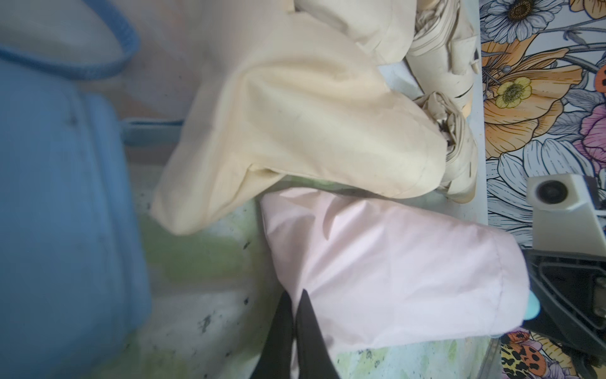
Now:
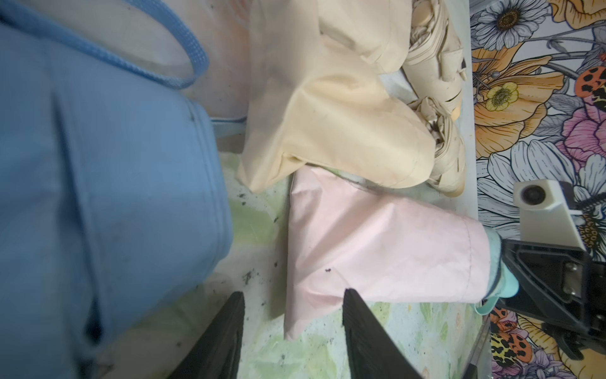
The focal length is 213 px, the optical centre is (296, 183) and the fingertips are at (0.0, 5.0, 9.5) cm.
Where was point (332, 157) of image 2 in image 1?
[317, 167]
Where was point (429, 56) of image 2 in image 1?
[437, 44]
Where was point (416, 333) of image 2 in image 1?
[421, 358]
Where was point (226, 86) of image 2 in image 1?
[174, 77]
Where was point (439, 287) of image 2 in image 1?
[459, 322]
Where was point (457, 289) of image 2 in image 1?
[483, 321]
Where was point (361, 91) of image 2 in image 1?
[353, 83]
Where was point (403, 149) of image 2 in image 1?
[408, 154]
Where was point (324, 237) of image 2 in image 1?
[310, 266]
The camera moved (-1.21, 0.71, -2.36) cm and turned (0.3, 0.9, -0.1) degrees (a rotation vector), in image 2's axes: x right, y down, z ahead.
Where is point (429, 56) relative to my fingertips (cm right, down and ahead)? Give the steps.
Match in image 1: (437, 44)
Lens distortion: small
Corrected for the turn = (437, 44) rotated by (-0.3, -0.9, 0.1) degrees = (432, 47)
Disparity in y = 47 - 56 = -9 px, too small to triangulate
Depth ≈ 19.6 cm
Right of the camera ≈ 12.3 cm
Down from the camera ≈ -11.0 cm
Offset = (right, down, depth) - fingertips = (12.3, -11.0, 19.6) - (0.0, 5.0, 9.5) = (12.3, -16.0, 10.1) cm
If I closed now, would that point be between the fingertips? no
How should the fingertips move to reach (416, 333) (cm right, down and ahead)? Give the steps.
Match in image 1: (421, 358)
Lens distortion: small
Corrected for the turn = (421, 358) rotated by (-0.3, -0.9, 0.1) degrees = (417, 358)
Disparity in y = 358 - 333 = 25 px
Pixels from centre = 358 - 183 = 175 px
Depth = (focal length × move down - pixels from centre × move ahead) / disparity = (213 × 0.71 - 175 × (-2.36)) / 25 = (151.23 - (-413)) / 25 = 564.23 / 25 = 22.6 cm
Right of the camera ≈ 12.8 cm
Down from the camera ≈ 15.0 cm
Offset = (right, down, depth) - fingertips = (12.8, 15.0, 22.6) - (0.0, 5.0, 9.5) = (12.8, 10.0, 13.1) cm
If I closed now, would that point be between the fingertips? no
